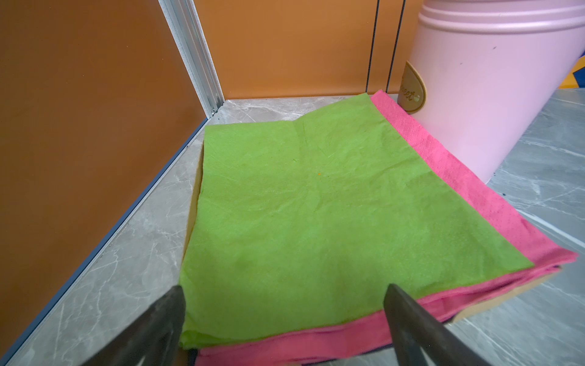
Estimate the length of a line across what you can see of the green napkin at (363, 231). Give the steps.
Physical span ≈ 21.3 cm
Opposite edges: (337, 102), (387, 344)
Span in the image = √((387 − 337)² + (344 − 102)²) = 247 px
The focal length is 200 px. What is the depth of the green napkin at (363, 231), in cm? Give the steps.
Distance from the camera = focal length × physical span ÷ span in the image = 200 × 21.3 ÷ 247 = 17.2 cm
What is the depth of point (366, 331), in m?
0.11
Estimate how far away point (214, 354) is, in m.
0.11
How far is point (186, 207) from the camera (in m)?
0.25
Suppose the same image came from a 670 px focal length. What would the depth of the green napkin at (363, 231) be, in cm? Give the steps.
Distance from the camera = focal length × physical span ÷ span in the image = 670 × 21.3 ÷ 247 = 57.8 cm
